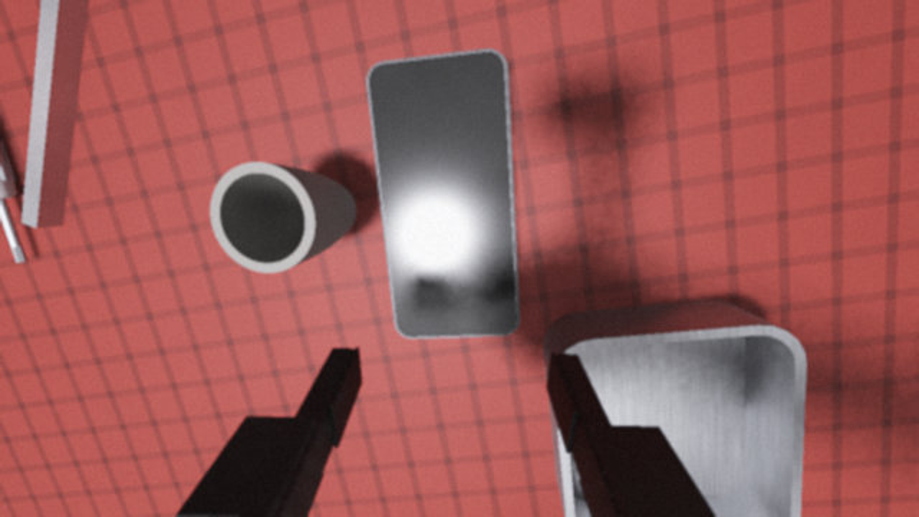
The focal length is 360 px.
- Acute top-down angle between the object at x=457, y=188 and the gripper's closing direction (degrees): 84 degrees
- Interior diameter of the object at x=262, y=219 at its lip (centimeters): 3.7 cm
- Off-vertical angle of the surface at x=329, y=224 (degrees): 3 degrees
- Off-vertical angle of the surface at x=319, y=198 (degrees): 1 degree
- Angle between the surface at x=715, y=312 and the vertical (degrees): 0 degrees
